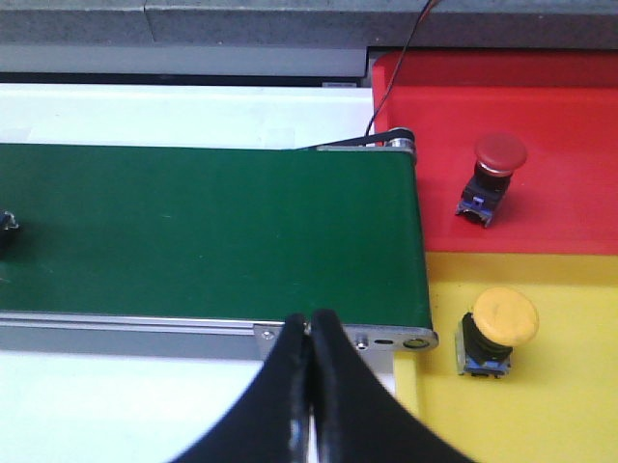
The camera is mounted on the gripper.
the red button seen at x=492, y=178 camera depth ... 0.369 m.
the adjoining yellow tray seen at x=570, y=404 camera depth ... 0.326 m.
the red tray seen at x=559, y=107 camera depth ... 0.500 m.
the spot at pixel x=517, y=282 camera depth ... 0.378 m.
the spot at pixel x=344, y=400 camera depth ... 0.075 m.
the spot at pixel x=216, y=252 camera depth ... 0.327 m.
